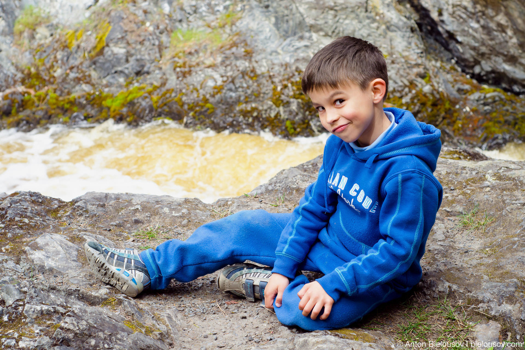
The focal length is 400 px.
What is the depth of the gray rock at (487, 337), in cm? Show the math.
Edge pixels: (490, 320), (489, 347)
Actual span ≈ 13.8 cm
Span in the image = √((490 − 489)² + (347 − 320)²) = 27 px
Distance from the camera = focal length × actual span ÷ span in the image = 400 × 13.8 ÷ 27 = 204.4 cm
